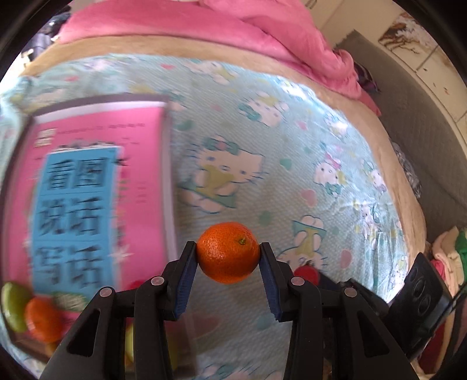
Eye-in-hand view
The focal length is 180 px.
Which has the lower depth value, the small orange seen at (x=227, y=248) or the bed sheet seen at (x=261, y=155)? the small orange
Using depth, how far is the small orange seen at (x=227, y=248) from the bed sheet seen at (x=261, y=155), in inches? 7.4 in
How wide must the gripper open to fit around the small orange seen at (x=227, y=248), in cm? 3.8 cm
